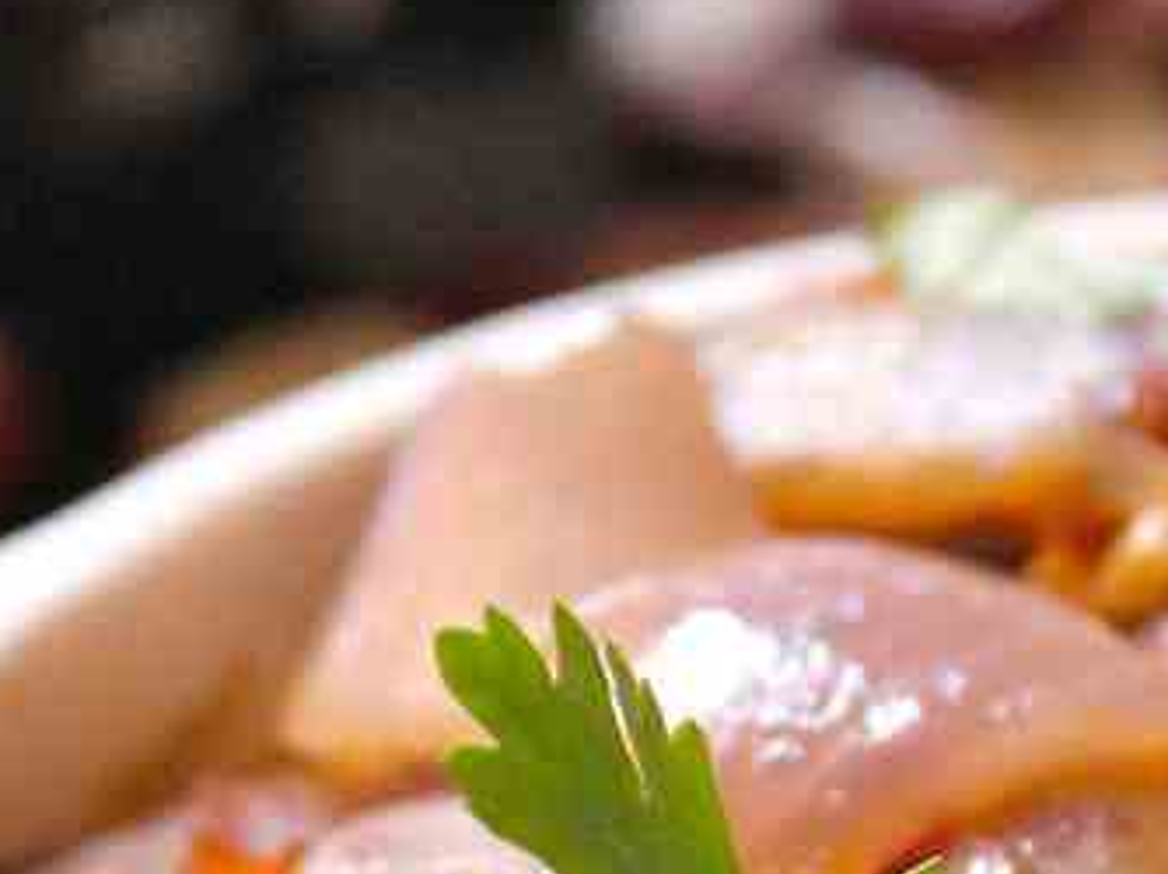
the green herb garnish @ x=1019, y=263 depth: 12.0 in
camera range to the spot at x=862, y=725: 10.5 in
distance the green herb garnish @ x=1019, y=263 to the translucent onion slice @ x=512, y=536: 1.1 in
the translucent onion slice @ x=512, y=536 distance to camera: 11.5 in
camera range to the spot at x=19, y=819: 12.0 in
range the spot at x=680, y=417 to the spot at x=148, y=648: 1.1 in
